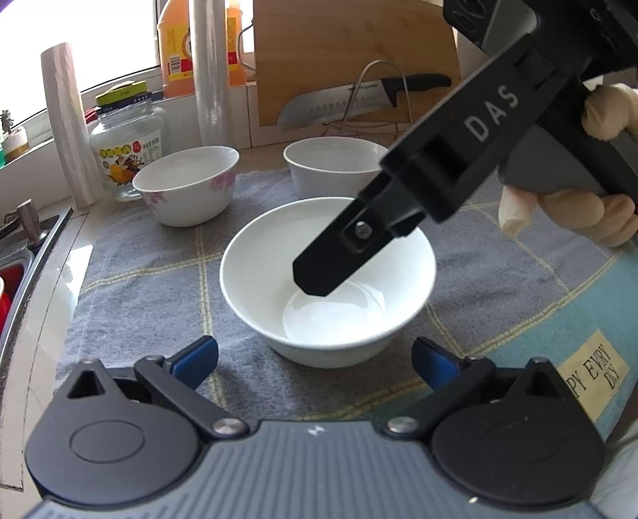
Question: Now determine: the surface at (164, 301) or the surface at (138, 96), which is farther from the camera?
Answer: The surface at (138, 96).

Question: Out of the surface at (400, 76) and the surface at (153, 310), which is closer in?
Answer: The surface at (153, 310).

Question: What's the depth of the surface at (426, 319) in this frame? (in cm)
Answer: 18.3 cm.

